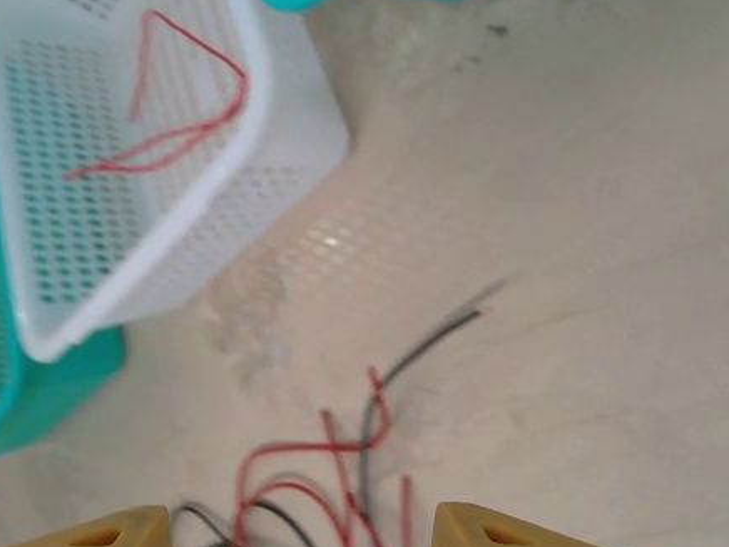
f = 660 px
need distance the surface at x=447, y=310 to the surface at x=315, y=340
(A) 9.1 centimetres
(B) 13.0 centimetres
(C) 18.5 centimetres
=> A
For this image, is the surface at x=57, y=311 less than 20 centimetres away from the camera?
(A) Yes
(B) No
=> B
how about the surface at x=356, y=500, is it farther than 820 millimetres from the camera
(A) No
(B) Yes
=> A
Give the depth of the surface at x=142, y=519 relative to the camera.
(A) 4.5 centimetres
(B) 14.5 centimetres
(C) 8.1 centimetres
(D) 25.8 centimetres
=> C
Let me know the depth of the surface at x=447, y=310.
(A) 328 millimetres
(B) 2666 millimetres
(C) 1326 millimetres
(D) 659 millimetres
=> A
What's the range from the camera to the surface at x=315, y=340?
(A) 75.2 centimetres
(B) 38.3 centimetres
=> B
